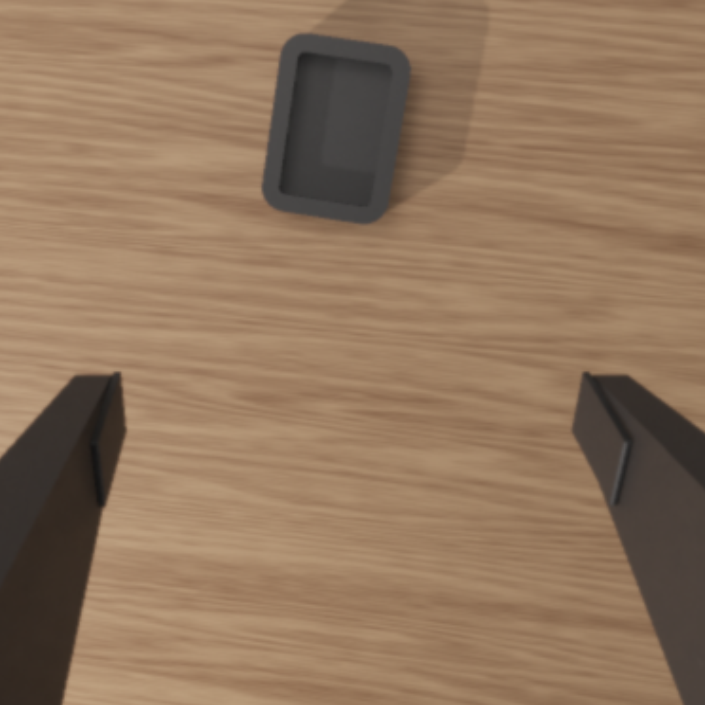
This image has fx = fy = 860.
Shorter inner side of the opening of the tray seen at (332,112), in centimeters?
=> 4
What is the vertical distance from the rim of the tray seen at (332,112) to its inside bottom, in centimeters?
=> 1
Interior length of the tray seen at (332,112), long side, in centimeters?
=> 6
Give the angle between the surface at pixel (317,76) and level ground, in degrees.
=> 0
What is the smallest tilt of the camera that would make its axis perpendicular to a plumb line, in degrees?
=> 77
